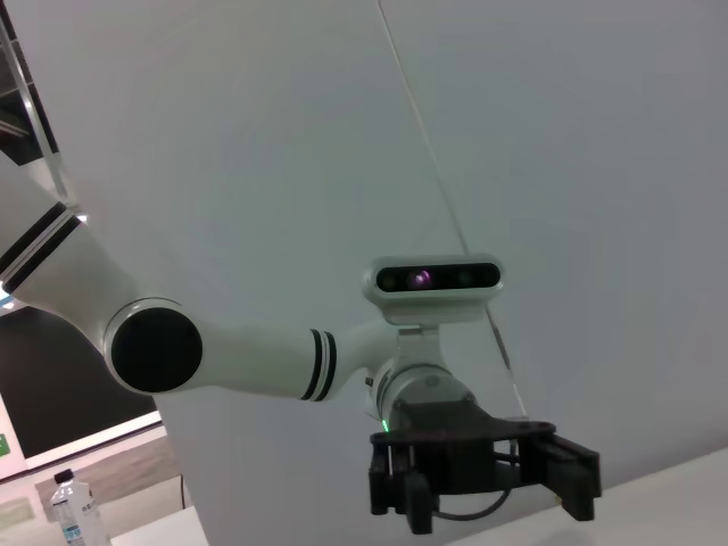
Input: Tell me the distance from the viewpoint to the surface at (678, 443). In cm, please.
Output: About 85.0 cm from the camera.
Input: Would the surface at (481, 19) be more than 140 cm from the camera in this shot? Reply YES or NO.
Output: NO
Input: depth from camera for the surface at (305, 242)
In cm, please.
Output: 83.0 cm, roughly.
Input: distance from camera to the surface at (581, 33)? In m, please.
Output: 0.837 m.
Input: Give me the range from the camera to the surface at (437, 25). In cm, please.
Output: Roughly 83.1 cm from the viewpoint.
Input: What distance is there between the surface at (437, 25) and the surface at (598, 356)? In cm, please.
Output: Close to 44.6 cm.
